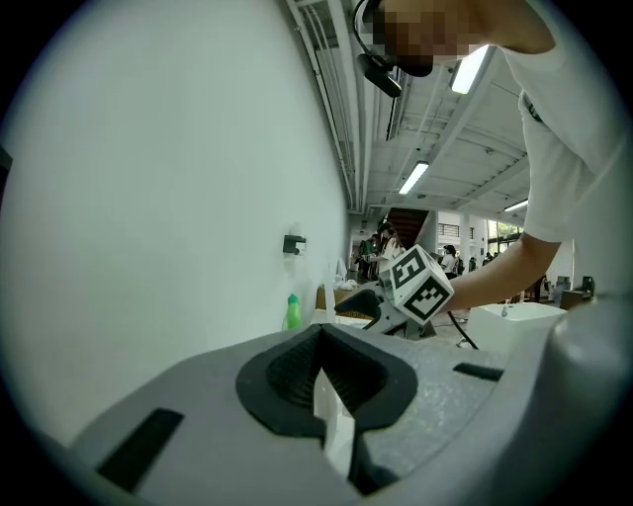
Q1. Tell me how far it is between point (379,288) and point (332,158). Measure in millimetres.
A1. 2195 millimetres

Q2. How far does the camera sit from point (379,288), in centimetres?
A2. Around 25.9 centimetres.

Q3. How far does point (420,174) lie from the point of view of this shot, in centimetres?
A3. It's 206.6 centimetres away.

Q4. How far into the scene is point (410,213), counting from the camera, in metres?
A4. Maybe 4.171 metres.

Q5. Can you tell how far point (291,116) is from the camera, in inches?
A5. Point (291,116) sits about 28.3 inches away.

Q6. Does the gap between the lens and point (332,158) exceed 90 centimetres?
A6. yes

